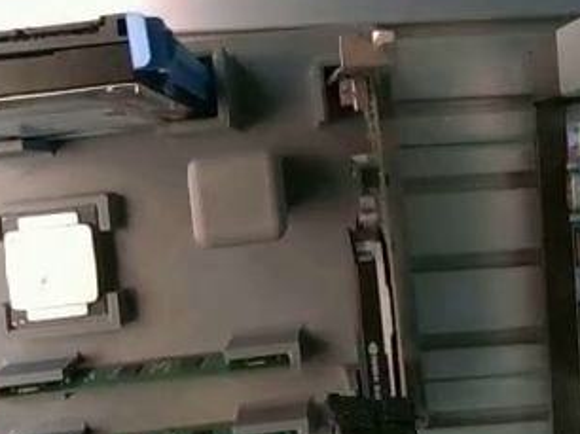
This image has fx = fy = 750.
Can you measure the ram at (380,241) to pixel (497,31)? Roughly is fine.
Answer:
About 0.15 m.
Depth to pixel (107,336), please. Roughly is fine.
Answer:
About 0.38 m.
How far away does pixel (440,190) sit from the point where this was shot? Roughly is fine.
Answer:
About 0.38 m.
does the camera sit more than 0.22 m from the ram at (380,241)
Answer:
Yes.
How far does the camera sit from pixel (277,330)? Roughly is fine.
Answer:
About 0.38 m.
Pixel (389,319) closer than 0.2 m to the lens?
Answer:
No.
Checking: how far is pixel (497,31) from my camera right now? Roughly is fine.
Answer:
About 0.37 m.
